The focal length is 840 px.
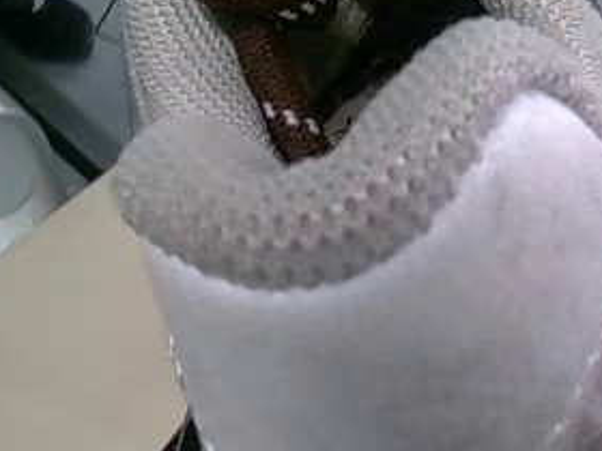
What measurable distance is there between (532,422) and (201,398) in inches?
0.90

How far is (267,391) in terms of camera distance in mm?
55

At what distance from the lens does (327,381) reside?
5.4 cm

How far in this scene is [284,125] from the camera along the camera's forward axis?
66mm

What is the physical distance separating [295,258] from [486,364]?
0.046 feet

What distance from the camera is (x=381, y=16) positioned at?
77mm

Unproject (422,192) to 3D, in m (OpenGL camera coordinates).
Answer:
(0.008, 0.002, -0.053)

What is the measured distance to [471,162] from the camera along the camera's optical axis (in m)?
0.05

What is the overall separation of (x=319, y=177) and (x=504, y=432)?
0.067 ft

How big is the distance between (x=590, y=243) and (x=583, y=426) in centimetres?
1.2

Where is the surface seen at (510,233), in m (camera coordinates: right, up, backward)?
(0.014, 0.000, -0.054)

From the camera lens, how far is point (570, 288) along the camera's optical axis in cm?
5.4

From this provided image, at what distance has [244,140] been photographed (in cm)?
6.3

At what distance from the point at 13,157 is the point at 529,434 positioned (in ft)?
1.62

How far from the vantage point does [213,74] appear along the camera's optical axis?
0.07m

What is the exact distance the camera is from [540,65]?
0.06 metres

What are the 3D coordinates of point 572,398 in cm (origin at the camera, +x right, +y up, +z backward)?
(1.8, -1.1, -5.4)
